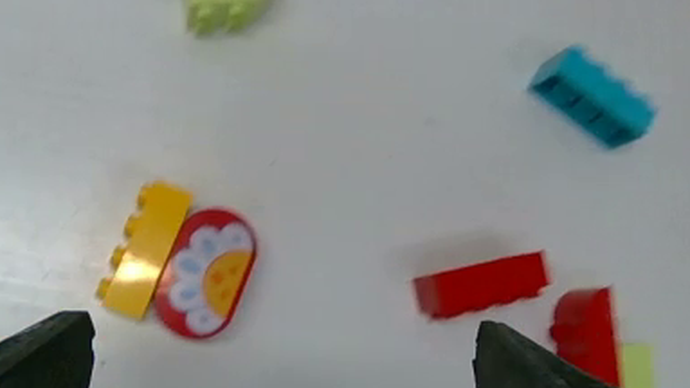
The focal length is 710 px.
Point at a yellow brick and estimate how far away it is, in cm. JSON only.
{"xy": [125, 293], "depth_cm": 32.0}
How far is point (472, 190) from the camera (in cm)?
39.8
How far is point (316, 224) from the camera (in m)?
0.38
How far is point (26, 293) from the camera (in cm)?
33.9
